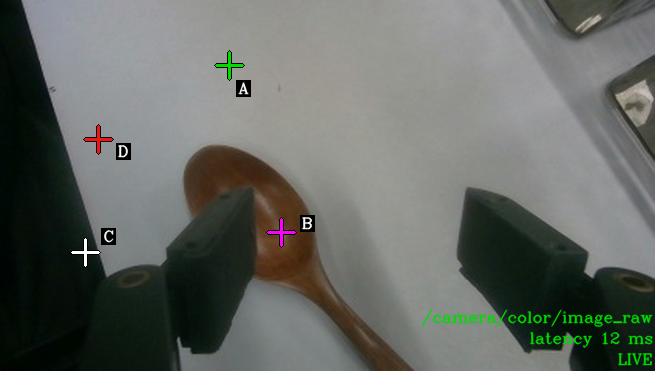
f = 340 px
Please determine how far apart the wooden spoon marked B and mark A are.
3.6 in
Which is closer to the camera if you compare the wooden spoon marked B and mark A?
The wooden spoon marked B
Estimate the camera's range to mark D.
6.2 in
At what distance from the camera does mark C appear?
6.7 in
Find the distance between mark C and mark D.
2.4 in
